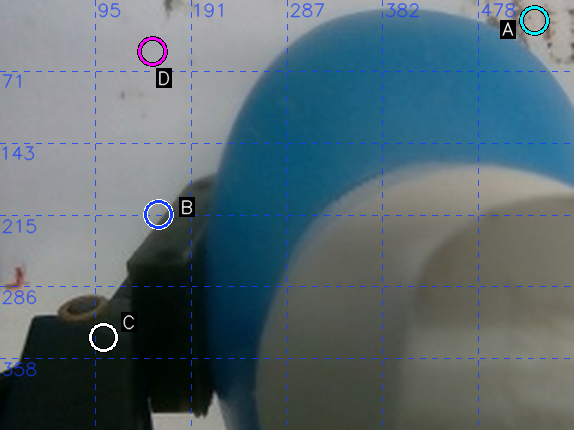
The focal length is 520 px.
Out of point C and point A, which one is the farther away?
point A
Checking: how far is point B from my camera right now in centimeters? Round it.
23
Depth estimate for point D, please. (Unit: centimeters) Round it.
22
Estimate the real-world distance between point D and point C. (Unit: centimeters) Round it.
17
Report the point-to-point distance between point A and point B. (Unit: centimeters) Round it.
18
